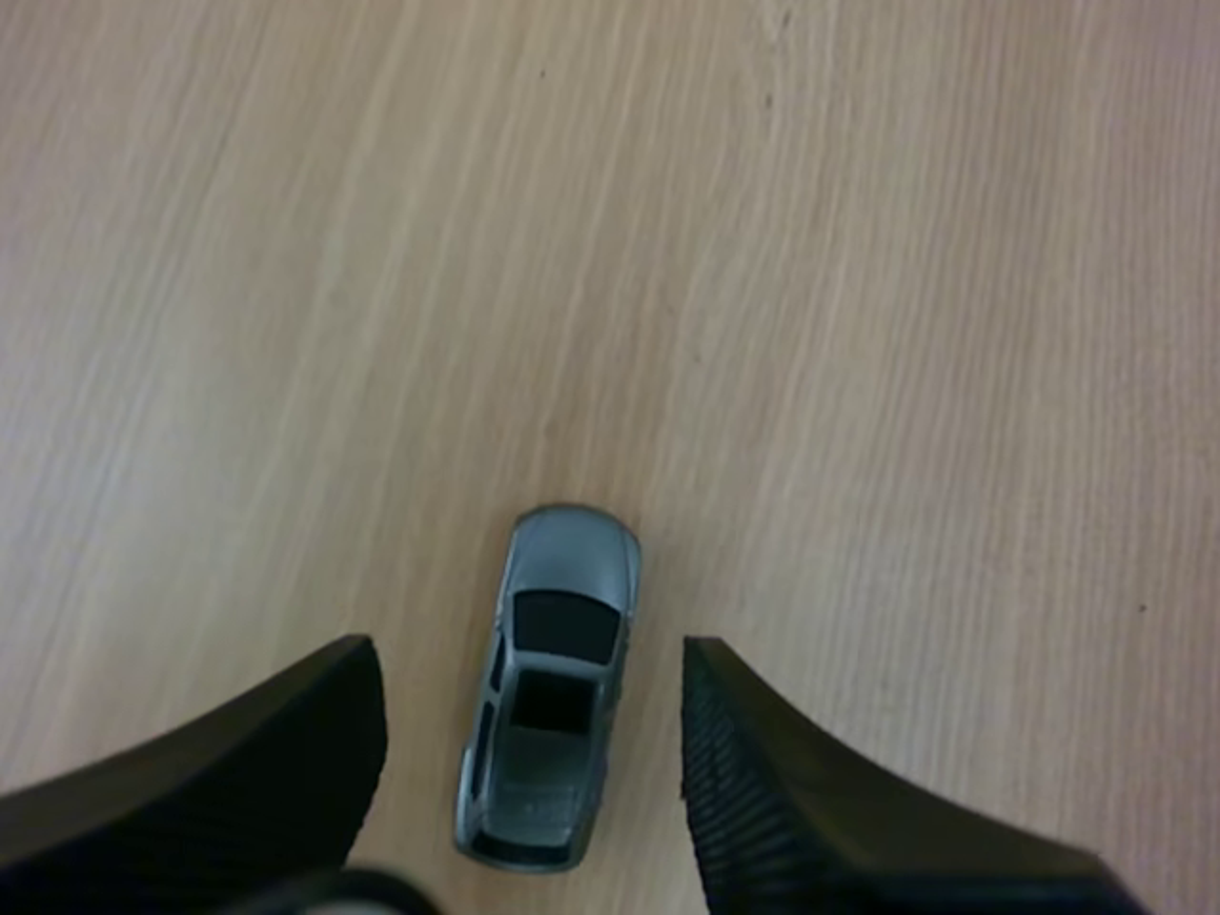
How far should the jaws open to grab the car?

approx. 2.5 centimetres

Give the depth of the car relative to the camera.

approx. 12.9 centimetres

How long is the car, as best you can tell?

approx. 6.6 centimetres

